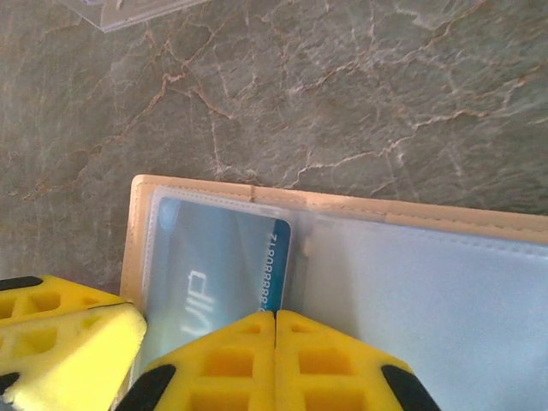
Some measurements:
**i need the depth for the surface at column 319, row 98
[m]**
Roughly 0.100 m.

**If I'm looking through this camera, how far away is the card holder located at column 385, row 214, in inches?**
Roughly 3.4 in.

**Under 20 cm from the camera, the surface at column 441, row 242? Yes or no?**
Yes.

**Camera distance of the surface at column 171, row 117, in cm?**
Roughly 13.9 cm.

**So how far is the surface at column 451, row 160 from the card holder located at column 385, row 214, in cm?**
Roughly 2.0 cm.

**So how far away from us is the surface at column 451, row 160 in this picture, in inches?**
Roughly 3.1 in.

